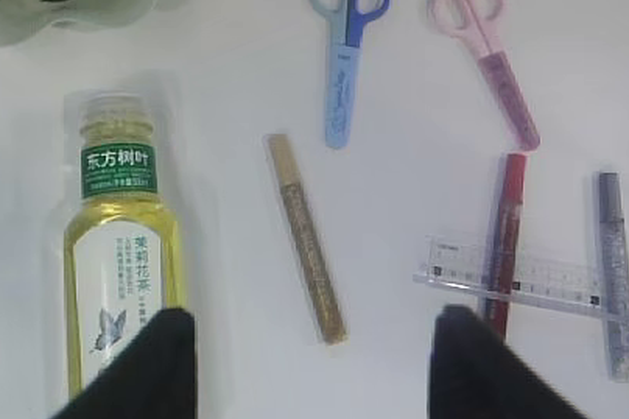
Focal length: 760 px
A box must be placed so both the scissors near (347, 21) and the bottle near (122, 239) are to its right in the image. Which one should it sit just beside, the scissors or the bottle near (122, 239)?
the bottle

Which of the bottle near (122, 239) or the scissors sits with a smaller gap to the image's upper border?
the scissors

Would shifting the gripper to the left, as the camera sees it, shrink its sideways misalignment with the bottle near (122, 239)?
yes

